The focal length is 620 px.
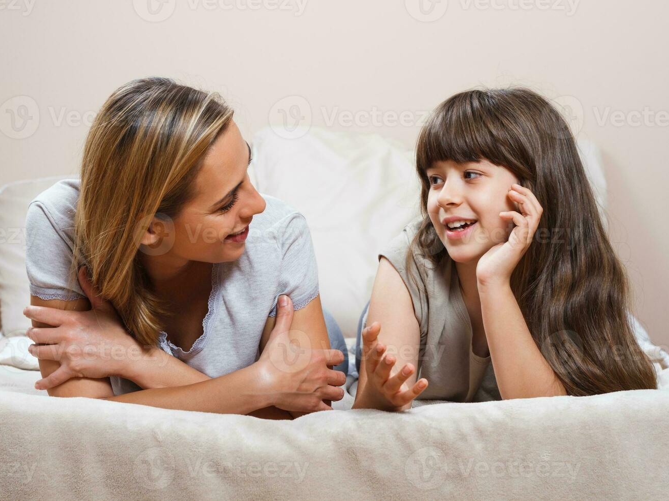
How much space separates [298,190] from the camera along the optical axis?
1859mm

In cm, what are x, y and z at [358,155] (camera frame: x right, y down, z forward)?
(7, -29, 192)

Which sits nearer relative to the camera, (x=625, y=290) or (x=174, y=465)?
(x=174, y=465)

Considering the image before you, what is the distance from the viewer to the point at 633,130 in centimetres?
204

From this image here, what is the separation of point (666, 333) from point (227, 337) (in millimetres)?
1620

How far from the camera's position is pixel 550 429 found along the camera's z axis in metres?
0.78

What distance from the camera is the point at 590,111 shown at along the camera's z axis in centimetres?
201

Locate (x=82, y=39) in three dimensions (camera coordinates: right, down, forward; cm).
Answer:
(-79, -66, 191)

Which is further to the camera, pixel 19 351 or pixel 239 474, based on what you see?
pixel 19 351

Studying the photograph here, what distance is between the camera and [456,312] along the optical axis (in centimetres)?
124

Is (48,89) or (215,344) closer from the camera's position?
(215,344)

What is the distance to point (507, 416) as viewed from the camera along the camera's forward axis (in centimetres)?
78

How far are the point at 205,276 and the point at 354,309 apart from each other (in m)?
0.64

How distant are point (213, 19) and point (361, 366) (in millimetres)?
1287

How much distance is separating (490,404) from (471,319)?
46 centimetres

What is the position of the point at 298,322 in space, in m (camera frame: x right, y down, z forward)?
(-0.07, 0.13, 1.14)

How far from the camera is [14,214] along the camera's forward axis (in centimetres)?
187

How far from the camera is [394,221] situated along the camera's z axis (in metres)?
1.82

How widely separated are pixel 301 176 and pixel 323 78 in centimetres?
36

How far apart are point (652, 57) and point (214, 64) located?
1.40 m

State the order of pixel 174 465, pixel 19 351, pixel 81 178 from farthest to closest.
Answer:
1. pixel 19 351
2. pixel 81 178
3. pixel 174 465

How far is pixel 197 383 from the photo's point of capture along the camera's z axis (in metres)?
1.04

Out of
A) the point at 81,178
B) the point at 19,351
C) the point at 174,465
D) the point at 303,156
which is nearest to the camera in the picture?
the point at 174,465
